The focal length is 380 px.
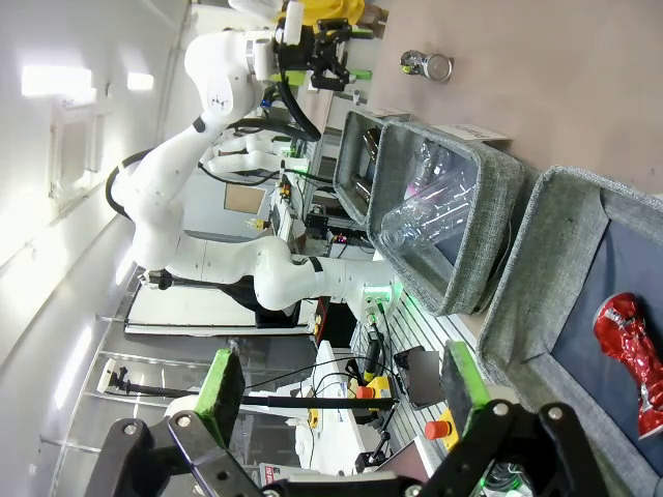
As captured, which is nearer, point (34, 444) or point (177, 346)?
point (34, 444)

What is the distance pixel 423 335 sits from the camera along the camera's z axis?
0.87 meters

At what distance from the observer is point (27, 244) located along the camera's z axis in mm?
1921

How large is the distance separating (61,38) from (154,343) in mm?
3016

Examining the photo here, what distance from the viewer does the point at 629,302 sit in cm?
24.0

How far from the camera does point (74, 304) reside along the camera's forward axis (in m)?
2.85

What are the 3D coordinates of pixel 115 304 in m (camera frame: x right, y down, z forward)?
(-2.511, 0.572, 3.846)

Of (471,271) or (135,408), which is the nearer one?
(471,271)

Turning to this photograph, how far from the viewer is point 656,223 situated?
24.2 centimetres

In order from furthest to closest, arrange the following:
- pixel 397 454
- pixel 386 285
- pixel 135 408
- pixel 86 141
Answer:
pixel 135 408 → pixel 86 141 → pixel 386 285 → pixel 397 454

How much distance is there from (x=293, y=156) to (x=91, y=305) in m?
2.64

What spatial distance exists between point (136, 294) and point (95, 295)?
66.4 centimetres

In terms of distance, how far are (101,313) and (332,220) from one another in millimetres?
2820

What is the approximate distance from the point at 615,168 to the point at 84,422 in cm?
366.5

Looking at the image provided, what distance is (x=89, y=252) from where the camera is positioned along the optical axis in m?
3.12

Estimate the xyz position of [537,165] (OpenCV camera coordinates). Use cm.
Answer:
(25.7, -11.3, 41.3)

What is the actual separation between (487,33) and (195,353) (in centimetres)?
380.8

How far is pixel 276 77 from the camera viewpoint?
60.2 cm

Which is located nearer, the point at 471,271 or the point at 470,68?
the point at 471,271

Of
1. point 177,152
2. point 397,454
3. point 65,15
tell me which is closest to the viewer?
point 177,152

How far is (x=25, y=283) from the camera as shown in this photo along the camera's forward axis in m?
1.93

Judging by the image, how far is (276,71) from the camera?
1.950ft

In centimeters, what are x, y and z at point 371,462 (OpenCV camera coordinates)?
(10.1, 52.8, 85.8)
